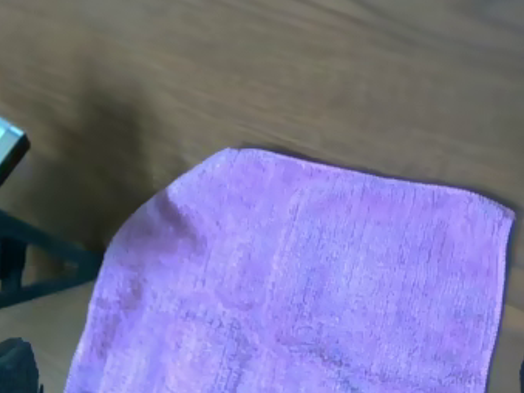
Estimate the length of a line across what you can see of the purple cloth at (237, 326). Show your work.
Physical span: about 29.9 cm
Edge pixels: (93, 300), (485, 371)
Apparent span = sqrt((485 - 93)^2 + (371 - 300)^2) = 398 px
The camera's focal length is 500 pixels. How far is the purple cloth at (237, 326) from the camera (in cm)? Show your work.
Depth = focal length * physical span / apparent span = 500 * 29.9 / 398 = 37.6 cm
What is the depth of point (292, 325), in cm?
36.8
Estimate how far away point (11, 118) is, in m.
0.487
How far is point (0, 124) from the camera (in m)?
0.340
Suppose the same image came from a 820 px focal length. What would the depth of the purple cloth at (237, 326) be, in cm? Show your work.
Depth = focal length * physical span / apparent span = 820 * 29.9 / 398 = 61.6 cm
